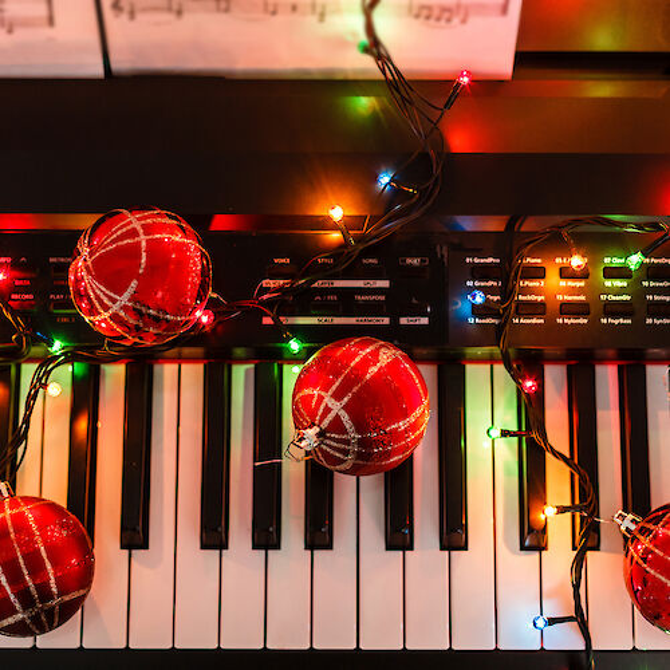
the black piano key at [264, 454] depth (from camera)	20.1 in
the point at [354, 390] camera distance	17.0 in
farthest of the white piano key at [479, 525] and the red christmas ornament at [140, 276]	the white piano key
